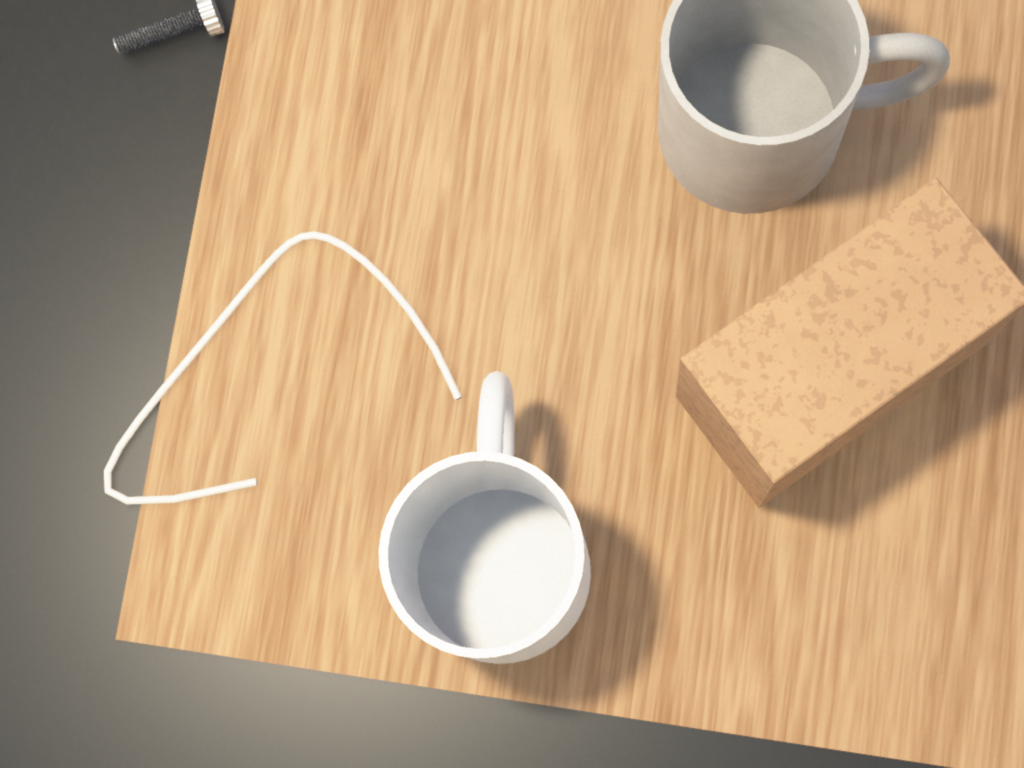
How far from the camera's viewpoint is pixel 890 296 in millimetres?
623

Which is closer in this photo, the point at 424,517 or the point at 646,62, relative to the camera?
the point at 424,517

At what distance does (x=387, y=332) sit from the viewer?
0.717 metres

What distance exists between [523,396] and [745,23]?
0.587 ft

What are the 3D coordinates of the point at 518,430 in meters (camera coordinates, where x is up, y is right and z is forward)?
(-0.019, 0.003, 0.706)

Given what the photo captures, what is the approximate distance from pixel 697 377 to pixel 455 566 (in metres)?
0.138

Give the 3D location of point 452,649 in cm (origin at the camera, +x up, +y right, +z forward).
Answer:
(-9.4, -2.1, 60.2)

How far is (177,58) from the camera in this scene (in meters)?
0.748

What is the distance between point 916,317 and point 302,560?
0.265 m

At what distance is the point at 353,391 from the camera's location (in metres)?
0.714

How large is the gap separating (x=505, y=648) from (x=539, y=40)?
0.909ft

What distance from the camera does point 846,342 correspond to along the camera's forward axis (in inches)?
24.45

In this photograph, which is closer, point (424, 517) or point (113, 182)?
point (424, 517)

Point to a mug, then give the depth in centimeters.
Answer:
[486,548], 69.4 centimeters

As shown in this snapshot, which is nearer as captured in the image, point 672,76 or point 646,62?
point 672,76

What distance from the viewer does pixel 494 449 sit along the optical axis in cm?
62.6

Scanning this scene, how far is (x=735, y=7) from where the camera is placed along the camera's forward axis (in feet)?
2.250

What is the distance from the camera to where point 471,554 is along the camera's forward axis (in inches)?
27.31
